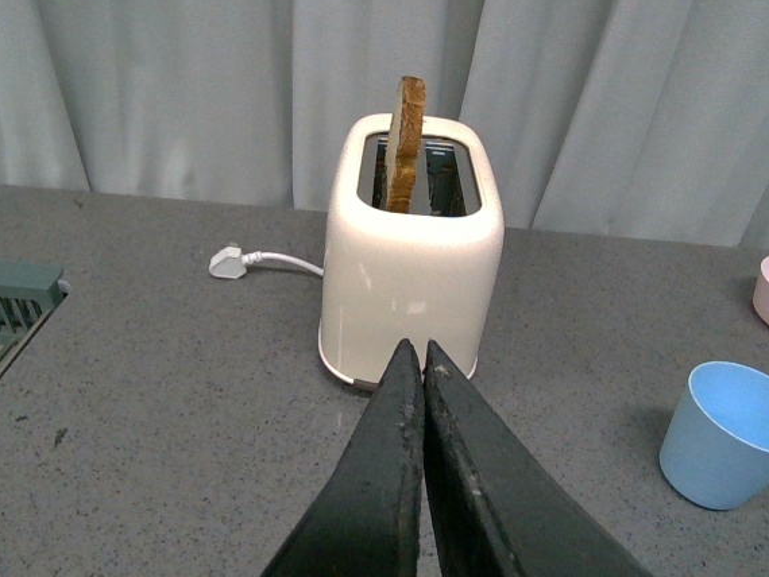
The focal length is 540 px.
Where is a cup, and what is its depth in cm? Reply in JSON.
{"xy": [729, 441], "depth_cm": 33.5}
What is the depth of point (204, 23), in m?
0.576
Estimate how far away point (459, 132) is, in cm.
49.1
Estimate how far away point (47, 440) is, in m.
0.397
